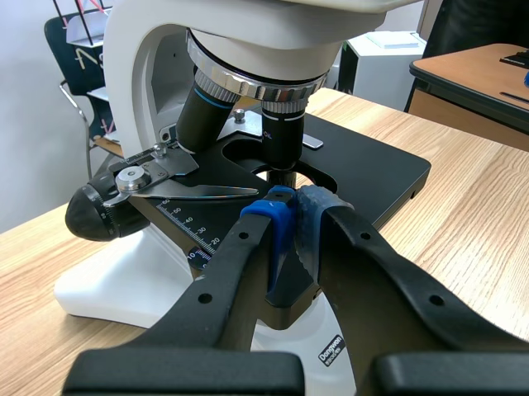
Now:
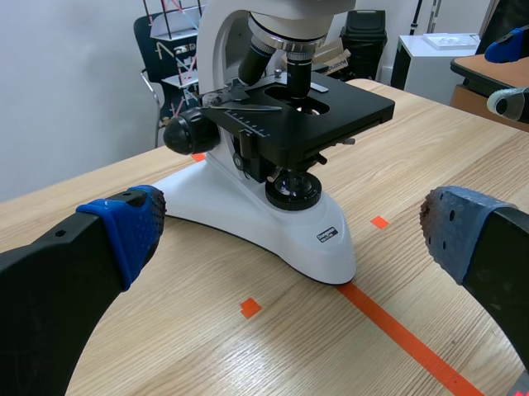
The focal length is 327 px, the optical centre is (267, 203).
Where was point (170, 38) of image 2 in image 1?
[92, 44]
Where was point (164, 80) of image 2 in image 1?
[90, 93]
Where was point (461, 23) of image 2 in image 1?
[400, 21]
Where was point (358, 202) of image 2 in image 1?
hidden
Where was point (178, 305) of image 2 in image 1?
out of view
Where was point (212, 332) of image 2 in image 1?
out of view
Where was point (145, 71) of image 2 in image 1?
[64, 83]
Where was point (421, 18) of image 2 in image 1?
hidden
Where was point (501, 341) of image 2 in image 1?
out of view
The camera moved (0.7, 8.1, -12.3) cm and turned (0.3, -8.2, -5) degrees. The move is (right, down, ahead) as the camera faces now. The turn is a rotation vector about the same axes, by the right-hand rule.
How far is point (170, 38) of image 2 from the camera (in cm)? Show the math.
In image 1: (92, 44)
Lens distortion: small
With the camera's turn undone = (92, 44) rotated by (-0.3, 8.2, 5) degrees = (162, 44)
Parallax in x = 162 - 170 = -8 px, too small to triangulate
Estimated depth ≈ 114.0 cm
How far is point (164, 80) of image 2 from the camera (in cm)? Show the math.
In image 1: (90, 93)
Lens distortion: small
With the camera's turn undone = (90, 93) rotated by (-0.3, 8.2, 5) degrees = (156, 89)
Parallax in y = 89 - 80 = 9 px, too small to triangulate
Estimated depth ≈ 125.6 cm
